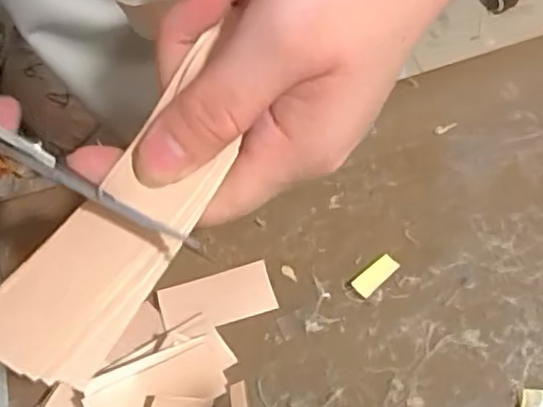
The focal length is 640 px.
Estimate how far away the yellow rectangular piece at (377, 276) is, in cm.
29.1
